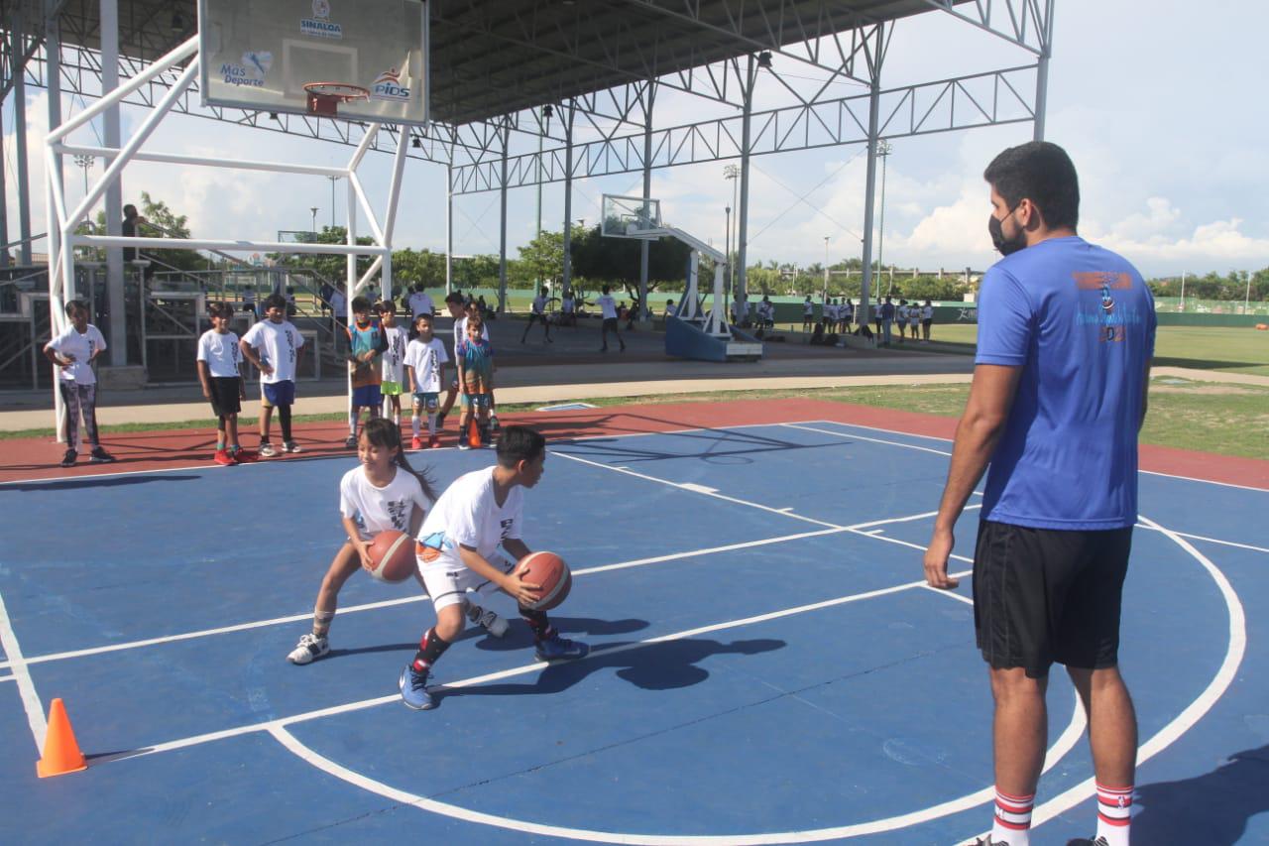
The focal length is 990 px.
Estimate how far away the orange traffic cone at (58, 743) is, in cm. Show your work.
Endpoints: (52, 699), (68, 773)
True size ≈ 34.0 cm
Apparent size = √((68 - 52)² + (773 - 699)²) = 76 px
Depth = focal length × true size / apparent size = 990 × 34.0 / 76 = 442.9 cm
